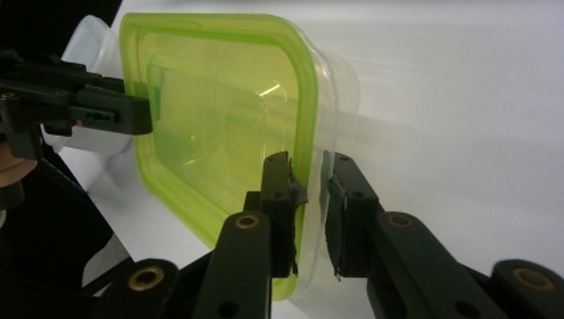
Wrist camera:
(1) Has pixel (556, 190) got more than 8 cm of space between it and the camera?
Solution: yes
(2) How far is pixel (379, 160) from me, looking through this camera?
Solution: 14.8 cm
(3) How far away from the viewer does pixel (375, 55) sit?
Solution: 16.4 cm
(4) need distance pixel (79, 186) to pixel (311, 273)
Solution: 34.7 cm
(5) What's the z-distance of pixel (435, 279) from the camera?
Solution: 5.1 cm
(6) If you measured from the camera, would pixel (311, 273) or pixel (141, 125) be closer?
Solution: pixel (311, 273)
(7) Report the depth value at pixel (79, 186).
Solution: 36.4 cm
(8) distance from pixel (375, 55) to pixel (141, 125)?
Solution: 14.8 cm
